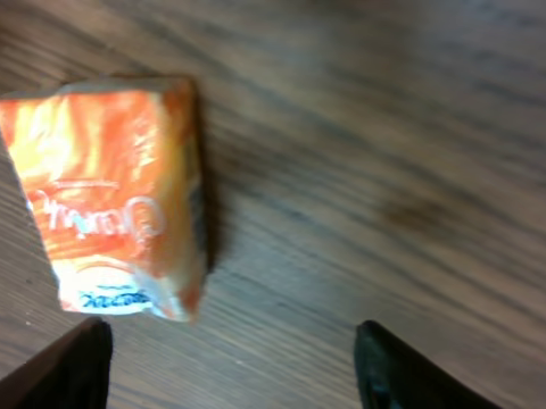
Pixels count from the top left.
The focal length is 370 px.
Input: Would you say the surface at (254, 132) or the surface at (67, 100) is farther from the camera?
Output: the surface at (254, 132)
Input: Which object lies further away from the lens, the surface at (237, 294) or the surface at (446, 152)?
Output: the surface at (237, 294)
Input: What is the depth value of the surface at (314, 93) in cm? Roughly is fine.
Output: 10cm
Input: From this vantage point, how far off is the surface at (48, 236) in cm? Roughly is fine.
Output: 11cm
Input: Would you say the surface at (504, 145) lies more than 6cm from where the camera is? (Y/N)
Output: Y
